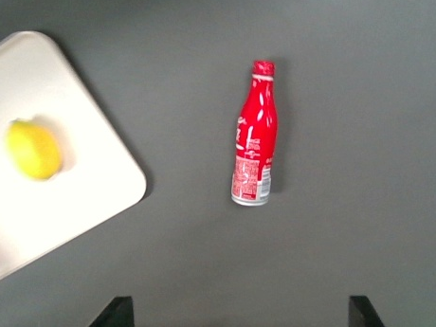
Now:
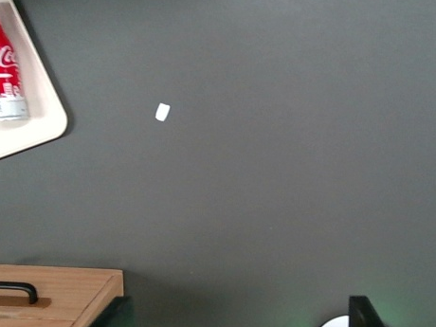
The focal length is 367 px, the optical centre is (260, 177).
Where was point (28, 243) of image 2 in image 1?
hidden
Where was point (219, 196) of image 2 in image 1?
[340, 238]
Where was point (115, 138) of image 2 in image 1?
[205, 191]
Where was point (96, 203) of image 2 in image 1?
[195, 266]
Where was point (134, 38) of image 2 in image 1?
[210, 66]
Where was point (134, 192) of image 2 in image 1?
[237, 249]
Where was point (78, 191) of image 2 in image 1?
[172, 257]
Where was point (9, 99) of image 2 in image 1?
[78, 171]
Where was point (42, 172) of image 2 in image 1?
[128, 242]
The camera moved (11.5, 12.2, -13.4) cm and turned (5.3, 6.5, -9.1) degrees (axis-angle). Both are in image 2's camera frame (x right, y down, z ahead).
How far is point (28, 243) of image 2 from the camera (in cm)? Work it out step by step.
Match in image 1: hidden, so can't triangulate
Depth ≈ 69.3 cm
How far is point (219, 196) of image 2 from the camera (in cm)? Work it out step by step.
Match in image 1: (340, 238)
Lens distortion: small
Without the rotation = (340, 238) rotated by (-5.3, -6.5, 9.1) degrees = (285, 281)
Parallax in y = 281 - 196 = 85 px
Pixels from centre = 281 - 177 = 104 px
Depth = (focal length · move down - pixels from centre · move ahead) / parallax = (367 · 12.2 - 104 · (-13.4)) / 85 = (4477.4 - (-1393.6)) / 85 = 5871 / 85 = 69.1 cm
